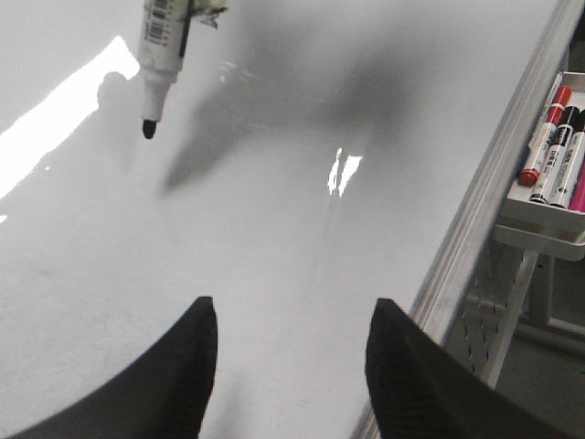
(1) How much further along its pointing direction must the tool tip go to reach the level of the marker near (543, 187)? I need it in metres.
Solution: approximately 0.306 m
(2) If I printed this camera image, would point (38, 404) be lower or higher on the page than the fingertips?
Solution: lower
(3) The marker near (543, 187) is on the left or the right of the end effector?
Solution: right
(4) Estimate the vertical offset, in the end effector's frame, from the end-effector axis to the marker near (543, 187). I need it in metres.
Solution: down 0.067 m
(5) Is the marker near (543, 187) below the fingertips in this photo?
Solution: no
